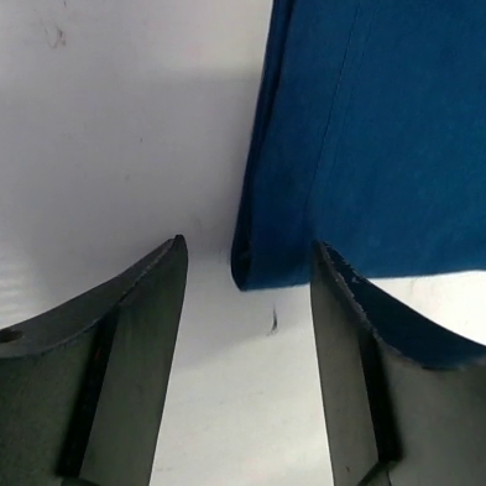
L/R offset to the blue cloth @ x=459, y=115 from the tips?
a. 7 cm to the right b. 7 cm to the left
a
Compute the depth of the blue cloth @ x=459, y=115 in camera coordinates.
a. 9 cm b. 32 cm c. 17 cm
c
